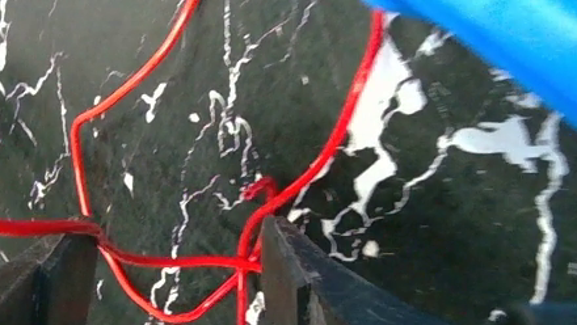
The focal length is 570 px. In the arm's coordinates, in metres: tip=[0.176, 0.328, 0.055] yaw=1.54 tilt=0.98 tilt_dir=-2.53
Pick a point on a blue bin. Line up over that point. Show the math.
Blue bin: at (557, 11)
Where the gripper would land: (264, 202)
Error right in the picture: about 0.086 m
Error up in the picture: about 0.048 m
Picture right, in the arm's axes = (cos(yaw), sin(yaw)) = (cos(1.54), sin(1.54)) = (0.031, 1.000)
Picture up, in the arm's axes = (-sin(yaw), cos(yaw)) = (-1.000, 0.031)
Move = error right * picture right + error up * picture up = 0.086 * (0.031, 1.000) + 0.048 * (-1.000, 0.031) = (-0.045, 0.087) m
Target = tip + move = (0.176, 0.328) + (-0.045, 0.087) = (0.131, 0.415) m
Length of the move = sqrt((-0.045)^2 + 0.087^2) = 0.098 m
Lined up before the move (within 0.02 m)? 0.098 >= 0.02, so no
